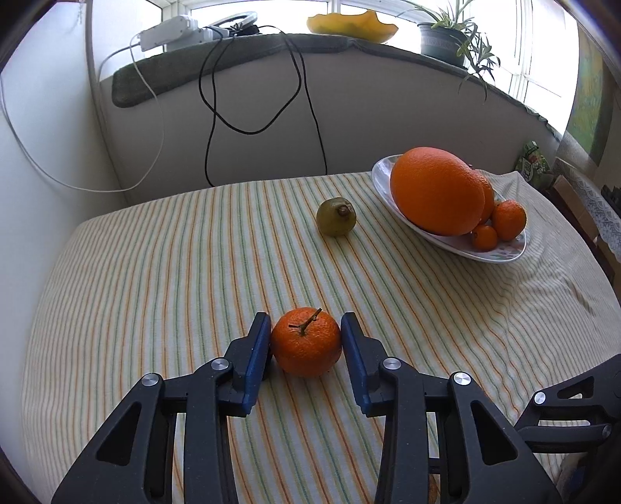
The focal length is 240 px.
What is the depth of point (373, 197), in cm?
24.0
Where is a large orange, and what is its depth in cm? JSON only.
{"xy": [436, 191], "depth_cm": 13.3}
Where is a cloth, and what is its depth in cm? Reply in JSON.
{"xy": [154, 286], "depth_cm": 15.9}
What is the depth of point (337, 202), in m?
0.182
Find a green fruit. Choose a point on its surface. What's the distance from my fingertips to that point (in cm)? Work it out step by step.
Where the fingertips would meet: pixel (305, 320), depth ≈ 13.1 cm
Green fruit: pixel (335, 217), depth ≈ 18.0 cm
Ahead = object depth − fingertip depth = 18.0 − 13.1 = 4.9 cm
Right of the fingertips ≈ 2.2 cm
Down from the fingertips ≈ -6.6 cm
Distance = √(ahead² + right² + down²) = √(4.9² + 2.2² + (-6.6)²) = 8.5 cm
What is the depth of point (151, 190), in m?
0.390
